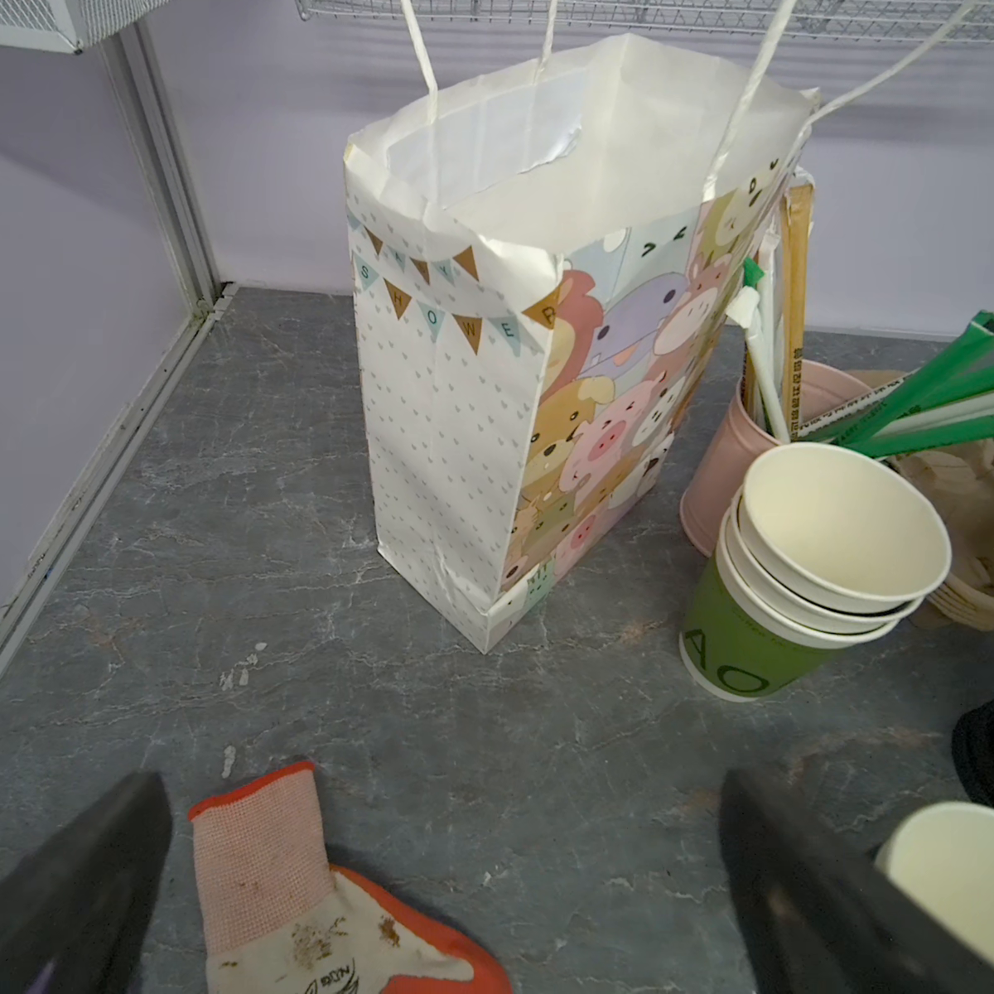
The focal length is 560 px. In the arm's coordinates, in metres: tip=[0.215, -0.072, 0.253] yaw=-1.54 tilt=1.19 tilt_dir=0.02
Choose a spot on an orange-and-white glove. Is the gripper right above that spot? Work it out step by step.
Orange-and-white glove: pixel (307, 929)
Spot straight below the gripper: (416, 938)
Error right in the picture ≈ -0.053 m
Error up in the picture ≈ 0.004 m
Picture right, in the arm's axes = (cos(yaw), sin(yaw)) = (cos(-1.54), sin(-1.54)) = (0.031, -1.000)
Picture up, in the arm's axes = (-sin(yaw), cos(yaw)) = (1.000, 0.031)
Move = error right × picture right + error up × picture up = -0.053 × (0.031, -1.000) + 0.004 × (1.000, 0.031) = (0.002, 0.053) m
Goal = tip + move = (0.215, -0.072) + (0.002, 0.053) = (0.217, -0.019) m
Length of the move = √(0.002² + 0.053²) = 0.053 m
Lined up (within 0.02 m)? 0.053 ≥ 0.02, so no
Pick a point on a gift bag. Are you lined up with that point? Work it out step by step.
Gift bag: pixel (566, 195)
Spot straight below the gripper: (416, 938)
Error right in the picture ≈ 0.090 m
Error up in the picture ≈ 0.345 m
Picture right, in the arm's axes = (cos(yaw), sin(yaw)) = (cos(-1.54), sin(-1.54)) = (0.031, -1.000)
Picture up, in the arm's axes = (-sin(yaw), cos(yaw)) = (1.000, 0.031)
Move = error right × picture right + error up × picture up = 0.090 × (0.031, -1.000) + 0.345 × (1.000, 0.031) = (0.348, -0.079) m
Goal = tip + move = (0.215, -0.072) + (0.348, -0.079) = (0.563, -0.151) m
Length of the move = √(0.348² + (-0.079)²) = 0.357 m
Lined up (within 0.02 m)? 0.357 ≥ 0.02, so no
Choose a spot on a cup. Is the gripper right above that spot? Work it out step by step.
Cup: pixel (843, 529)
Spot straight below the gripper: (416, 938)
Error right in the picture ≈ 0.217 m
Error up in the picture ≈ 0.151 m
Picture right, in the arm's axes = (cos(yaw), sin(yaw)) = (cos(-1.54), sin(-1.54)) = (0.031, -1.000)
Picture up, in the arm's axes = (-sin(yaw), cos(yaw)) = (1.000, 0.031)
Move = error right × picture right + error up × picture up = 0.217 × (0.031, -1.000) + 0.151 × (1.000, 0.031) = (0.158, -0.212) m
Goal = tip + move = (0.215, -0.072) + (0.158, -0.212) = (0.373, -0.284) m
Length of the move = √(0.158² + (-0.212)²) = 0.264 m
Lined up (within 0.02 m)? 0.264 ≥ 0.02, so no
